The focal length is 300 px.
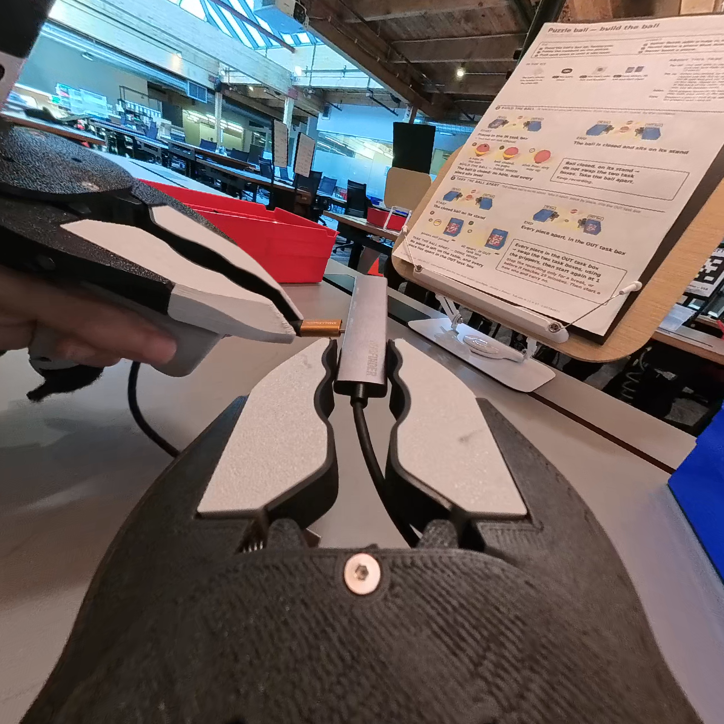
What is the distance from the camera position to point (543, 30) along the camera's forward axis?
0.467 m

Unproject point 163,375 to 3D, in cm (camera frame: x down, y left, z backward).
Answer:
(1.1, 16.8, -25.8)

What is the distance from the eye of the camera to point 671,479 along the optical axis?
0.310 meters

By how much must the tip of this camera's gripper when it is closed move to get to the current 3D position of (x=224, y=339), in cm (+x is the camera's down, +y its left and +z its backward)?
(-1.7, 15.1, -19.0)

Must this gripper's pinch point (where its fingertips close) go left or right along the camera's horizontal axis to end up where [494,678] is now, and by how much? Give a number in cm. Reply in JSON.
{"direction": "right", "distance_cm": 1.7}

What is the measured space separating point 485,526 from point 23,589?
184 mm

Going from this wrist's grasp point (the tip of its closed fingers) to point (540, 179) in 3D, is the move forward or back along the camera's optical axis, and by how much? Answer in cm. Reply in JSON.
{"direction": "forward", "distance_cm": 25.3}

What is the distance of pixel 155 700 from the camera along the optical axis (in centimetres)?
3.8

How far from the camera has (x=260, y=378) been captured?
0.952 ft

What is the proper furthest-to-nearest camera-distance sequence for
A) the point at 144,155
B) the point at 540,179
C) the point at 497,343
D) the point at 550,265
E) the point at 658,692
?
the point at 144,155
the point at 497,343
the point at 540,179
the point at 550,265
the point at 658,692

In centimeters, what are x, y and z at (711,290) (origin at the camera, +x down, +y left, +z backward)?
(-41.3, -201.8, -175.4)

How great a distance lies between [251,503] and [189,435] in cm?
17.8

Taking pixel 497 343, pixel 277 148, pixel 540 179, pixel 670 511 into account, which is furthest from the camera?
pixel 277 148

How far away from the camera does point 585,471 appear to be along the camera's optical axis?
0.976 ft

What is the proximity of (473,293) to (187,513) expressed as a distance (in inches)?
15.21

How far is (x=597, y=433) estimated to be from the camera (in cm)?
37.2

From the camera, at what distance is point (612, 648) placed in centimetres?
4.5

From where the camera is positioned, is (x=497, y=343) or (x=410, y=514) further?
(x=497, y=343)

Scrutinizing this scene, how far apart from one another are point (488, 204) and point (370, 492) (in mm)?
410

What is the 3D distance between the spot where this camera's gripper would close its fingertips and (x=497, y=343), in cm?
49.5

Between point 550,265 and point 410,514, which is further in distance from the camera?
point 550,265

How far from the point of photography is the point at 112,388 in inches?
9.07

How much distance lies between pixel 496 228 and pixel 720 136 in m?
0.227

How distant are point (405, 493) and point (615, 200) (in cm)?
45.5

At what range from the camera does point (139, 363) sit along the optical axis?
25.1 cm

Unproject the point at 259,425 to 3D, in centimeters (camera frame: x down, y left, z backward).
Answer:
(1.7, 2.8, -8.4)

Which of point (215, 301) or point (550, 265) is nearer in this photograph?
point (215, 301)
